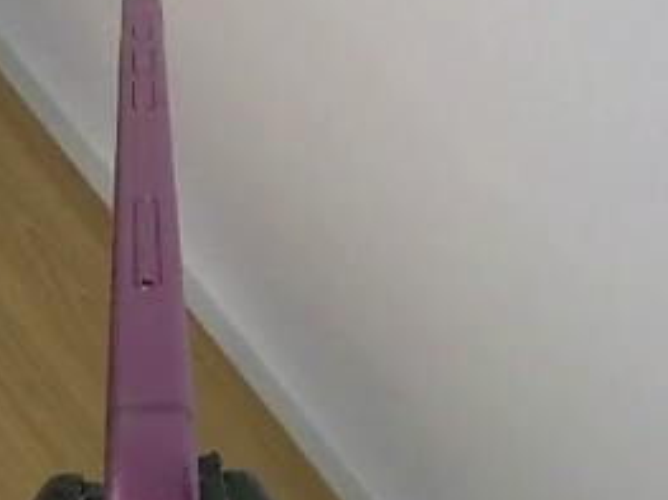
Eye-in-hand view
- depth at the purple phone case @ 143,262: 11 cm
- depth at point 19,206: 52 cm
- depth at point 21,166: 54 cm
